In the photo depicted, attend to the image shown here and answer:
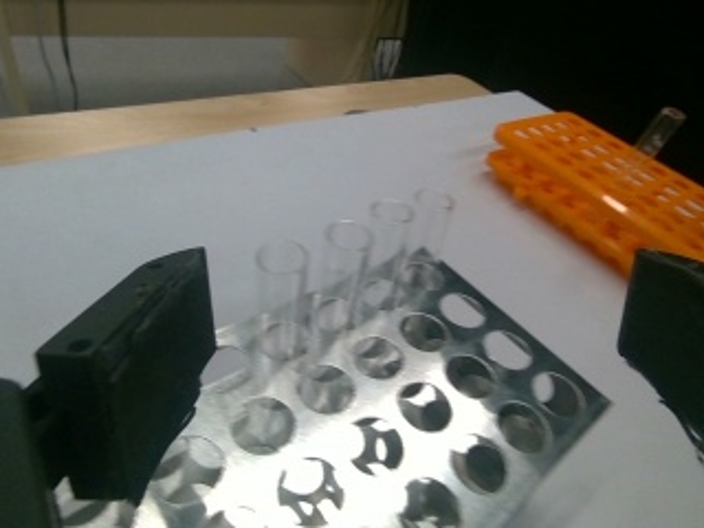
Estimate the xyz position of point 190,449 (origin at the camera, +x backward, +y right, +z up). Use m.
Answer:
(-0.131, -0.044, -0.051)

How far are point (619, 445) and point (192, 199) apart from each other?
0.30 m

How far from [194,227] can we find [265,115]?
8.56 inches

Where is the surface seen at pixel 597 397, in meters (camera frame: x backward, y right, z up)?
(-0.173, 0.091, -0.049)

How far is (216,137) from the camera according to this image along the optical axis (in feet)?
1.29

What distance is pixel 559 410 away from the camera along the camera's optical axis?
0.17 m

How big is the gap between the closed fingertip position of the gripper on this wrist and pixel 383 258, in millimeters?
64

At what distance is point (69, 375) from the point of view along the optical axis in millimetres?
60

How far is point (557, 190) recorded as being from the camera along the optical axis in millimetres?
400

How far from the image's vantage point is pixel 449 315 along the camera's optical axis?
0.624 feet

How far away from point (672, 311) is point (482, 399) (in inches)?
3.55

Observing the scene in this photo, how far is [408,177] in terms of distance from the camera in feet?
1.35

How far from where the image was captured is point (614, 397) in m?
0.27

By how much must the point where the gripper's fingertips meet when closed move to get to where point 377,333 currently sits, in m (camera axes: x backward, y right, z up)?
(-0.064, -0.004, -0.023)

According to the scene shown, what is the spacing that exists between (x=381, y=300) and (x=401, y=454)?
0.06m

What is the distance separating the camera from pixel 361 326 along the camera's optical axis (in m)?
0.18

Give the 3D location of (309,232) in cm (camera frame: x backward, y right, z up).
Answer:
(-32.9, -2.9, 2.2)

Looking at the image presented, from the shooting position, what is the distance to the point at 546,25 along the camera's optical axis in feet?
3.92

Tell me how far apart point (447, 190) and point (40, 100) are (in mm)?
1435

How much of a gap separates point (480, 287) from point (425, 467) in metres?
0.20

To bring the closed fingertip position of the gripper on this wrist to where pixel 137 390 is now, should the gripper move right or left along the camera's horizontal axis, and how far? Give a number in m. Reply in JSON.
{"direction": "left", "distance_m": 0.044}

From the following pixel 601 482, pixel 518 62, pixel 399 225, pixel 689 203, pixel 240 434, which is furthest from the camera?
pixel 518 62

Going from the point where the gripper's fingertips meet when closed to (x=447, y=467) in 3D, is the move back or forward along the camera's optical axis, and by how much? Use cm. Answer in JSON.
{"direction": "forward", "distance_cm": 3.0}

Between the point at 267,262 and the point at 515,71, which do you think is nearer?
the point at 267,262

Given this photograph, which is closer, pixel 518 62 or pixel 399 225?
pixel 399 225

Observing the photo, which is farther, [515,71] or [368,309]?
[515,71]

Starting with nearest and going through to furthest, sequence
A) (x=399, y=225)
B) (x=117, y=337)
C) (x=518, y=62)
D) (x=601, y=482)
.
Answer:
(x=117, y=337) < (x=399, y=225) < (x=601, y=482) < (x=518, y=62)
